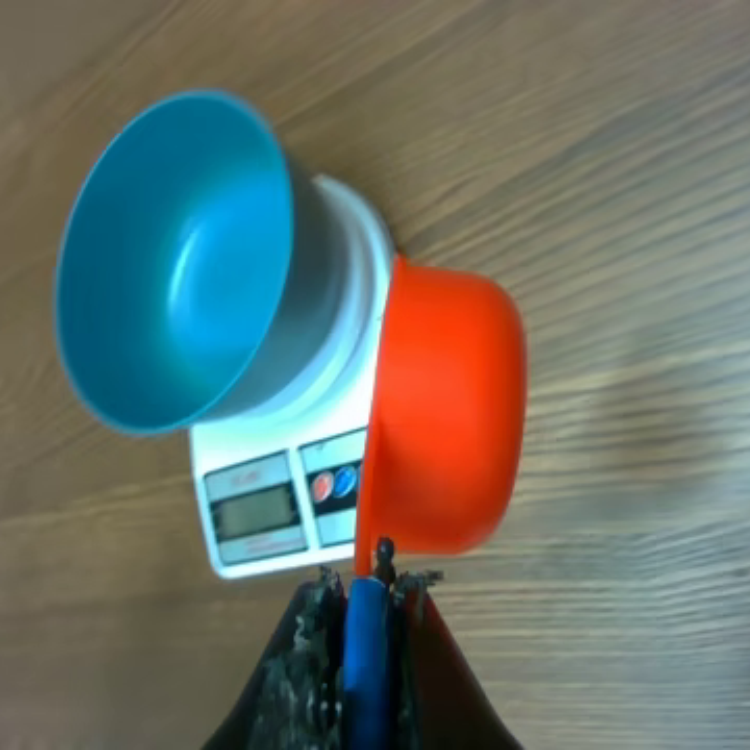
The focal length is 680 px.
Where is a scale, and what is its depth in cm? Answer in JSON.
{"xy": [276, 457], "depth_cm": 37.6}
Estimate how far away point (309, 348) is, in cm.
33.0
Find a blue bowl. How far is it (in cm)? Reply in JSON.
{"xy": [196, 271], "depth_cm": 40.2}
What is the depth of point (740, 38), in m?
0.30
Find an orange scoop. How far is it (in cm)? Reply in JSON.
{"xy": [453, 365], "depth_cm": 12.0}
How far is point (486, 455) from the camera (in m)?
0.12
